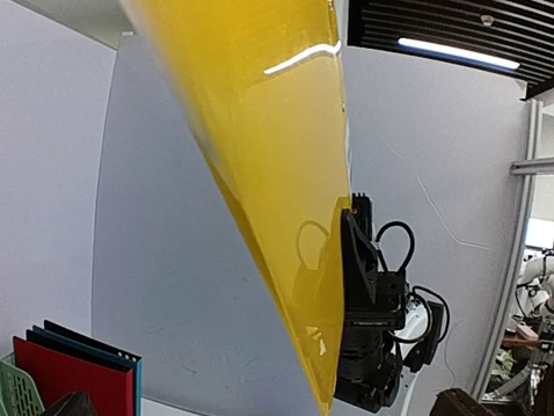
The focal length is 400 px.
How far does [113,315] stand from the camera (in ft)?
3.238

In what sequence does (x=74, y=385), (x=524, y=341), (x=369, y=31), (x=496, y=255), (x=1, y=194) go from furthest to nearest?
(x=369, y=31) → (x=524, y=341) → (x=496, y=255) → (x=1, y=194) → (x=74, y=385)

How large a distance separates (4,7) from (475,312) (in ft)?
3.916

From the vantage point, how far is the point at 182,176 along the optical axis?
0.933 m

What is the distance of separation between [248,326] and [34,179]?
601mm

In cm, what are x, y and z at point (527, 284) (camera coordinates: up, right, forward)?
(-44.9, 151.7, 202.7)

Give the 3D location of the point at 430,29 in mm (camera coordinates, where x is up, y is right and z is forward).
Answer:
(1398, 1209, 2732)

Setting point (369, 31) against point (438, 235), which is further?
point (369, 31)

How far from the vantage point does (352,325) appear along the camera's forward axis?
315 millimetres

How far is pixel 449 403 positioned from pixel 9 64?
0.796 metres

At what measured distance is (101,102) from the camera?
91.4 cm

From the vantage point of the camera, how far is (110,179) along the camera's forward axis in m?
0.959

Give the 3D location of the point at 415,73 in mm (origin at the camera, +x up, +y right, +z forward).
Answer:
(311, 321, 842)

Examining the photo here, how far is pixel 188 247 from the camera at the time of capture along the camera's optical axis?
94.3 centimetres

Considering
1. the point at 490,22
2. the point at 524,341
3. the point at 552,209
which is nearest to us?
the point at 524,341

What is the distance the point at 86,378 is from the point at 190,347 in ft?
1.414

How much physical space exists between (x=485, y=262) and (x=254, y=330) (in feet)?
1.912

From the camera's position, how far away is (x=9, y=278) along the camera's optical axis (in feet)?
2.181

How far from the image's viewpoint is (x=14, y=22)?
0.564 m

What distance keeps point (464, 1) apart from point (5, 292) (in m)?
2.892

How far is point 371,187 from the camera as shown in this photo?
34.40 inches

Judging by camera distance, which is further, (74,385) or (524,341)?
(524,341)

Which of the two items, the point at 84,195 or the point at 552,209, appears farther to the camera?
the point at 552,209
